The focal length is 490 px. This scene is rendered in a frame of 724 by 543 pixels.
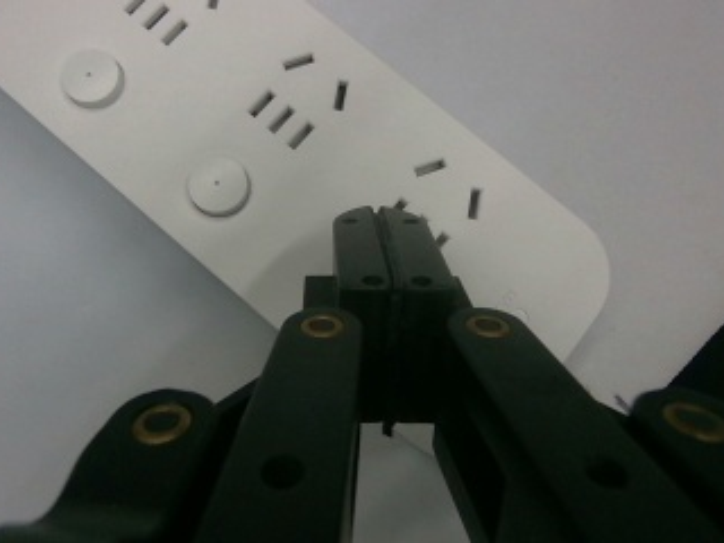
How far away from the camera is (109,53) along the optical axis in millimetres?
120

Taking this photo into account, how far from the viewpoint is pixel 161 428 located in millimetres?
60

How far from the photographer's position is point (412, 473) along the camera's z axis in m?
0.14

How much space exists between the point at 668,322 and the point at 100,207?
17.4 centimetres

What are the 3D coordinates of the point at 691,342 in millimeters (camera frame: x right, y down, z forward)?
(97, 21, 148)

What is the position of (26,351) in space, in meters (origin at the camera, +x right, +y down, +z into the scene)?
(-0.098, 0.024, 0.139)

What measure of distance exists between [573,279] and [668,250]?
5.5 cm

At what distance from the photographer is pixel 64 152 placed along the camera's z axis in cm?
14.8

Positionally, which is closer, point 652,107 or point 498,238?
point 498,238

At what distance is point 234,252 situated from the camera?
0.12 m

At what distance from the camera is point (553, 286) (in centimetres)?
11.8

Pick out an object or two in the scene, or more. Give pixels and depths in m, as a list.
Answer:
- power strip (236, 145): 0.119 m

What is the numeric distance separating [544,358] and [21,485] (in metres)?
0.14

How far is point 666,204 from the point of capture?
15.4 cm

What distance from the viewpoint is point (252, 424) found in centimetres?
5.7

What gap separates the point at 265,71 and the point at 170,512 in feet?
0.34

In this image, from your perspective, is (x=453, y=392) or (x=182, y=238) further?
(x=182, y=238)

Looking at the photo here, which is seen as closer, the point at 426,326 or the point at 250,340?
the point at 426,326
